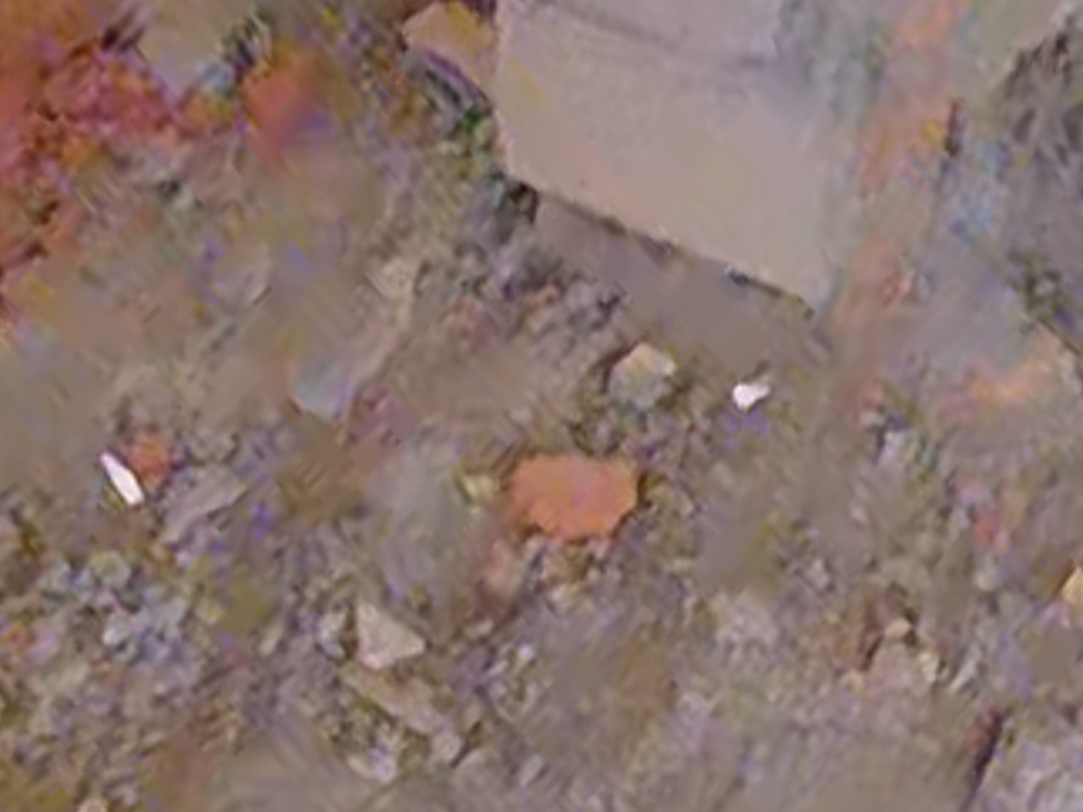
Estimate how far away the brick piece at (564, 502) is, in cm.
90.6
